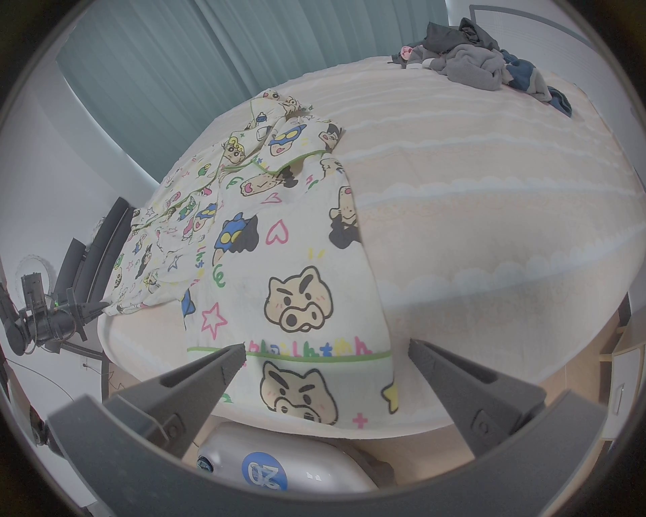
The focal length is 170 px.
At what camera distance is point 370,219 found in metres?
0.124

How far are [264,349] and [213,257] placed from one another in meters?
0.098

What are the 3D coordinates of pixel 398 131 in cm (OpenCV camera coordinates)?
(9.2, -15.4, 17.1)

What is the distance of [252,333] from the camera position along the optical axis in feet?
0.355

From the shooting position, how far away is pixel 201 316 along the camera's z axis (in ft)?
0.414

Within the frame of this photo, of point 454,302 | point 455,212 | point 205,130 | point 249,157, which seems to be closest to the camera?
point 454,302

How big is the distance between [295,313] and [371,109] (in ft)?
1.026

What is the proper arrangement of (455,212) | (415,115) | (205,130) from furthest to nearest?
(205,130) > (415,115) > (455,212)

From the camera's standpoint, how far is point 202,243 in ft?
0.535

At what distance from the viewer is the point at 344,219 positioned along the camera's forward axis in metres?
0.124

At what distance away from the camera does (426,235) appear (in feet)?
0.343

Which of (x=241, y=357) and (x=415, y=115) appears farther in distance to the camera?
(x=415, y=115)

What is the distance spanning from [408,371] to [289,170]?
7.77 inches

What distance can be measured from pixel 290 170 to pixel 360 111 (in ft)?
0.590

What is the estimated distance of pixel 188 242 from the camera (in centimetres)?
18.0

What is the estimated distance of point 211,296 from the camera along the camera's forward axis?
129 mm

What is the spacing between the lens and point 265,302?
0.114 m

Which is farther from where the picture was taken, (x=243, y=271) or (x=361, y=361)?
(x=243, y=271)

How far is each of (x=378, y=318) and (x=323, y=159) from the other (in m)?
0.159

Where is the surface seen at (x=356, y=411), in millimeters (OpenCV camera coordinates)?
(18, 83, 75)

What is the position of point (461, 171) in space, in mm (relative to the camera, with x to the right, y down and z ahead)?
(123, -77, 118)

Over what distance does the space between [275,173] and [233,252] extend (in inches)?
3.64

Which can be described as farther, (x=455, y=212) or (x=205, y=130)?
(x=205, y=130)
